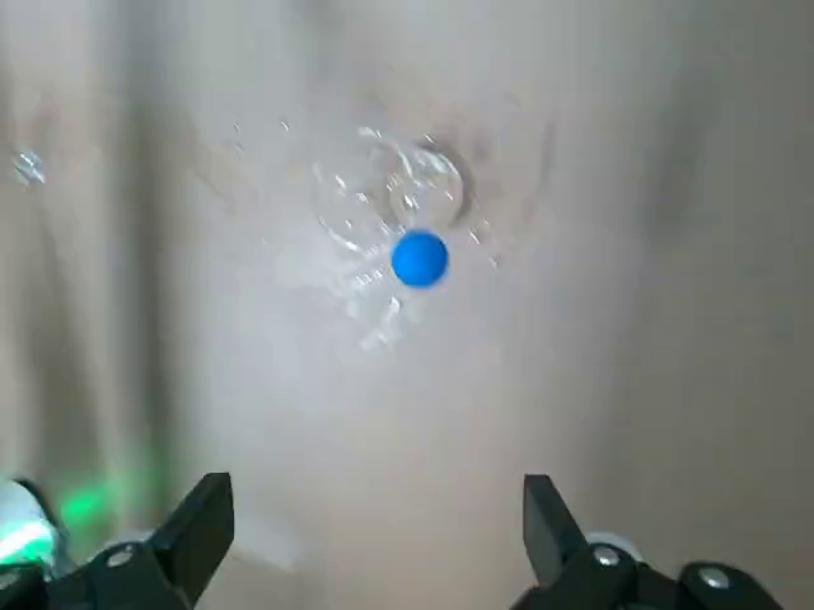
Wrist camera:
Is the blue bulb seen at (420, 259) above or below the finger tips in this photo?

above

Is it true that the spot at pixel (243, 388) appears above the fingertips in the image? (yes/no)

yes

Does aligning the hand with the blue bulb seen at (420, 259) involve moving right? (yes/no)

yes

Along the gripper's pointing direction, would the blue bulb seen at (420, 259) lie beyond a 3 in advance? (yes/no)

yes

